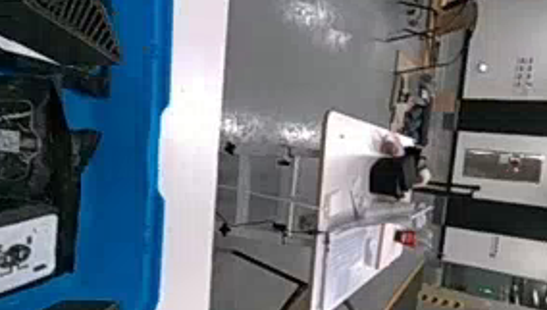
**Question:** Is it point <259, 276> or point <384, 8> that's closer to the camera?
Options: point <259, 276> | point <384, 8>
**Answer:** point <259, 276>

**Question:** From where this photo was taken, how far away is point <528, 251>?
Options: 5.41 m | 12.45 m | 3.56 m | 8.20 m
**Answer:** 8.20 m

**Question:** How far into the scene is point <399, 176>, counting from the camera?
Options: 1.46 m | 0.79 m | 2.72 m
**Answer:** 1.46 m

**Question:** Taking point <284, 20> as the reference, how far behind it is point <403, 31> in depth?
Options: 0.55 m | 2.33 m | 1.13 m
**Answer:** 2.33 m

